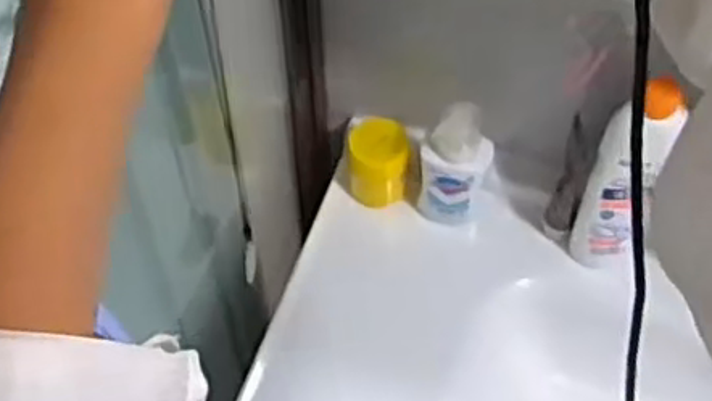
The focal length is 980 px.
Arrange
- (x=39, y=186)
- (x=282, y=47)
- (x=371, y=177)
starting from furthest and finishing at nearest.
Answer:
1. (x=371, y=177)
2. (x=282, y=47)
3. (x=39, y=186)

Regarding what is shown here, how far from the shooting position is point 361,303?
957mm

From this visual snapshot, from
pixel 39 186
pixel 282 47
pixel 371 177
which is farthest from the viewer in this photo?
pixel 371 177

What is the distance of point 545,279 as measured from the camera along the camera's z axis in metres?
0.932

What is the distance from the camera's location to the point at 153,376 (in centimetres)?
29.5

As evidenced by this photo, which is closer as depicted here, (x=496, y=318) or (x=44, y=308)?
(x=44, y=308)

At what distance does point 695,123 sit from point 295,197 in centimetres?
76.4

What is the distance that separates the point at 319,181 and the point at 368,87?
0.115 metres

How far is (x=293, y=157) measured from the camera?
1.018 metres

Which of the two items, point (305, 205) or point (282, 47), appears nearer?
point (282, 47)

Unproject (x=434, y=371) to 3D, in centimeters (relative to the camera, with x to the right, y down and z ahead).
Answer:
(7.4, 16.3, 93.0)

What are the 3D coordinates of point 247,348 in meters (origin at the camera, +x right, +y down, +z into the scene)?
(-0.111, 0.152, 0.997)

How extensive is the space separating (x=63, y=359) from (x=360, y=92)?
2.728 feet

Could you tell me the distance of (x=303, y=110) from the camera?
1.002 meters

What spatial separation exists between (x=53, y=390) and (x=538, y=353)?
70.8 cm

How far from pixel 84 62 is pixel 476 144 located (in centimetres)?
70.8

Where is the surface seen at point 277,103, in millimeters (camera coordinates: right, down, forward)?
(-74, -91, 931)

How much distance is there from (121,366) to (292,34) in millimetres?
654

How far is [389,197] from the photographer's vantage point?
1.017 m

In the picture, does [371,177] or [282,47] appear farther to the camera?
[371,177]

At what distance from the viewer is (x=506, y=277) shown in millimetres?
947

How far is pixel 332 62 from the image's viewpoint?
1.096 m

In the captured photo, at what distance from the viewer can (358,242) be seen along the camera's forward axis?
996 millimetres
